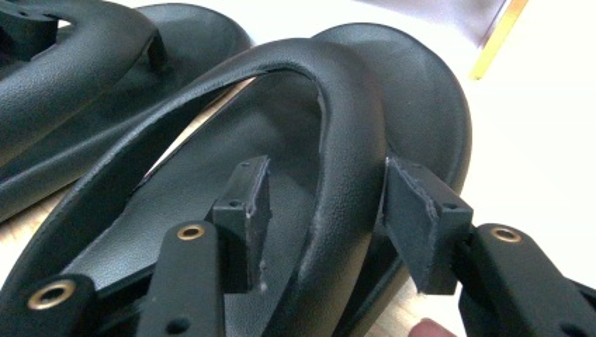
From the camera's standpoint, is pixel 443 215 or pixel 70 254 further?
pixel 70 254

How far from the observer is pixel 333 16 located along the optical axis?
0.210m

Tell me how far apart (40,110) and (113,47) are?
1.58 inches

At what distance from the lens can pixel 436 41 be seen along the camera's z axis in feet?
0.631

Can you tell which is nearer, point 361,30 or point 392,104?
point 392,104

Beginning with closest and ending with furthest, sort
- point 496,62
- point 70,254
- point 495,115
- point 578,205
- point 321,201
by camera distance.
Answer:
1. point 321,201
2. point 70,254
3. point 578,205
4. point 495,115
5. point 496,62

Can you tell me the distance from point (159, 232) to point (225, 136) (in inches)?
2.44

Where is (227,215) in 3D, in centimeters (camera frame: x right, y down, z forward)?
(-1.6, 1.1, 7.1)

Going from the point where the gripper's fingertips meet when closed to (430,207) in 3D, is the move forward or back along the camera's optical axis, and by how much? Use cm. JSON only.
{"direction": "back", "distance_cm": 4.0}

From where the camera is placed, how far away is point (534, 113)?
6.89 inches

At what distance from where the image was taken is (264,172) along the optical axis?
0.092 meters

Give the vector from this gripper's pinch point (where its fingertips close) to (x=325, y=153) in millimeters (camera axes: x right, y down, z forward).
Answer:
(0, -11, -21)

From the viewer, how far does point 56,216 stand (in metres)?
0.118

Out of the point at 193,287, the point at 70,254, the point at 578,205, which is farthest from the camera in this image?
the point at 578,205

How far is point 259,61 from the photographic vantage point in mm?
125

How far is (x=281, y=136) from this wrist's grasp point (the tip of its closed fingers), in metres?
0.064

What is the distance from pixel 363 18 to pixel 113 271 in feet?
0.677

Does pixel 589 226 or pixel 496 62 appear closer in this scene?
pixel 589 226

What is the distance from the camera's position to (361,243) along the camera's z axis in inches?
3.34

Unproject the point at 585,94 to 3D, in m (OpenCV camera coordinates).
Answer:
(0.171, -0.044, 0.180)

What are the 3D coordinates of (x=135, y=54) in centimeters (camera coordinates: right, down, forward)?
(-7.6, -5.4, 14.3)

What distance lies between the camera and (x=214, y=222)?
7.1cm

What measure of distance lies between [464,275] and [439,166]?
0.072m

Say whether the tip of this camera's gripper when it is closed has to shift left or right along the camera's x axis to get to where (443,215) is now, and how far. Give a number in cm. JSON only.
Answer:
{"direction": "right", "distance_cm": 2.4}

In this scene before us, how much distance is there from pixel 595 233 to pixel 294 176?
14.1 cm

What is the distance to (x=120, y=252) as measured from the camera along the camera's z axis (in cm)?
13.1

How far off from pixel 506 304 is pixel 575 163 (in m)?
0.157
